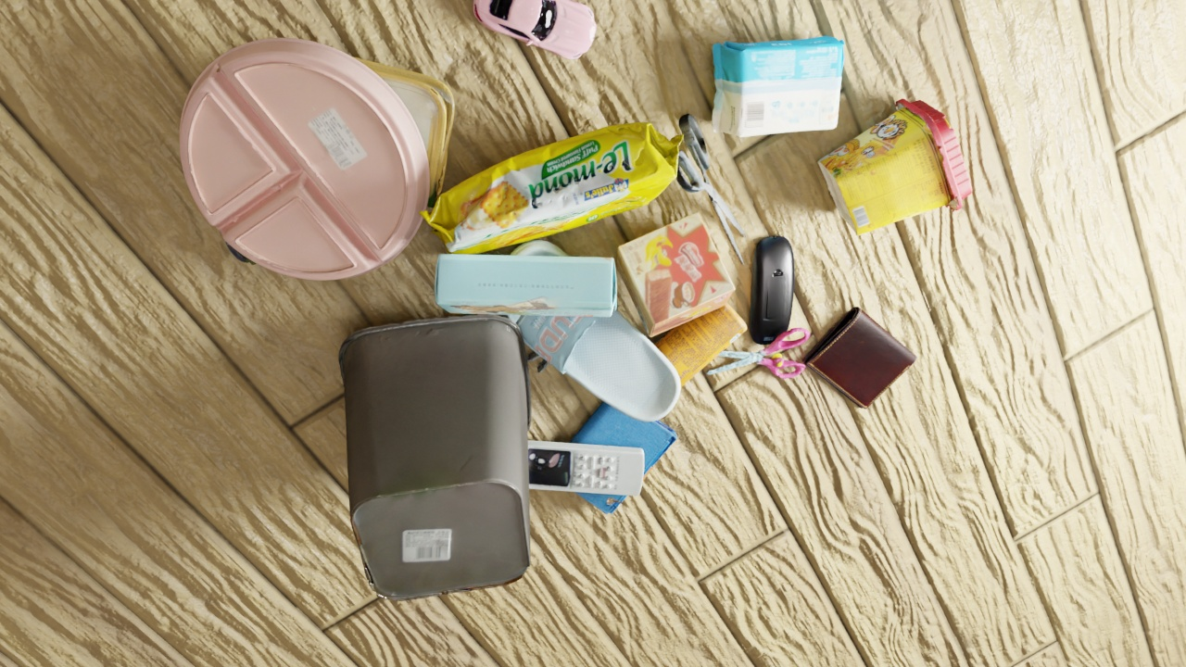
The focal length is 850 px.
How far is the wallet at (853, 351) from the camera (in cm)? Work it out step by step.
Edge pixels: (826, 334), (889, 386)
Real size across the line of sight ≈ 10.2 cm
Size in pixels = √((889 - 826)² + (386 - 334)²) = 82 px
Distance from the camera = focal length × real size / size in pixels = 850 × 10.2 / 82 = 105.7 cm
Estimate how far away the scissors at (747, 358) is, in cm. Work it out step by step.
Edge pixels: (707, 371), (808, 338)
Real size across the line of sight ≈ 12.8 cm
Size in pixels = √((808 - 707)² + (371 - 338)²) = 106 px
Distance from the camera = focal length × real size / size in pixels = 850 × 12.8 / 106 = 102.6 cm
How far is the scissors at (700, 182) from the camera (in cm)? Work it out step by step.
Edge pixels: (681, 117), (743, 263)
Real size across the line of sight ≈ 16.9 cm
Size in pixels = √((743 - 681)² + (263 - 117)²) = 159 px
Distance from the camera = focal length × real size / size in pixels = 850 × 16.9 / 159 = 90.3 cm
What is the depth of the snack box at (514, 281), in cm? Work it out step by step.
Edge pixels: (435, 283), (617, 288)
Real size across the line of sight ≈ 17.9 cm
Size in pixels = √((617 - 435)² + (288 - 283)²) = 182 px
Distance from the camera = focal length × real size / size in pixels = 850 × 17.9 / 182 = 83.6 cm
